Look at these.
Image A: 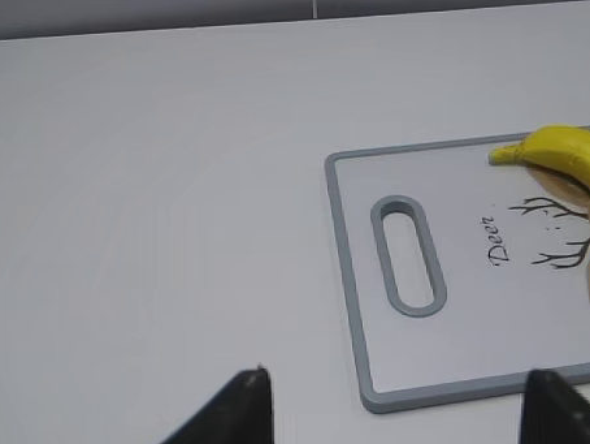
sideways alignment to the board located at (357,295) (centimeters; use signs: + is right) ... -2.2
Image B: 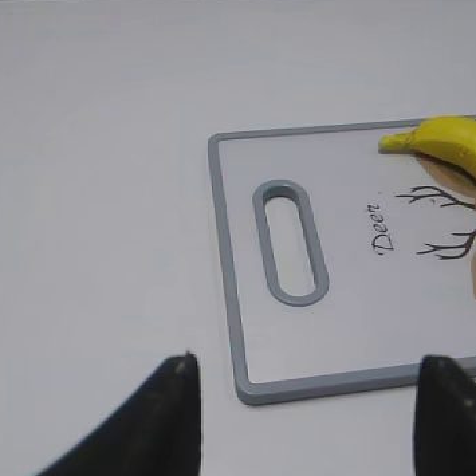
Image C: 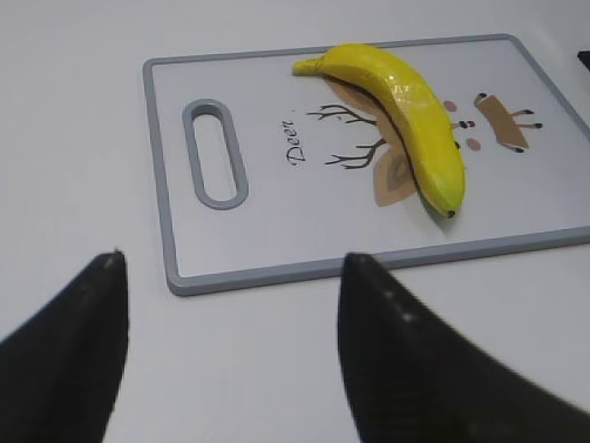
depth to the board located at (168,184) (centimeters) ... 42.3
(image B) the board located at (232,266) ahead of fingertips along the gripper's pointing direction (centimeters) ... 29.2
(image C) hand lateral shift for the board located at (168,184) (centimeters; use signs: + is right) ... -4.4
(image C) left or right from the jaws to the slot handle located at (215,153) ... left
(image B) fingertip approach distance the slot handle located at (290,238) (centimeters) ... 31.9
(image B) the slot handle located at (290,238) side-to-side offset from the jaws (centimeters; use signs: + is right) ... -0.8
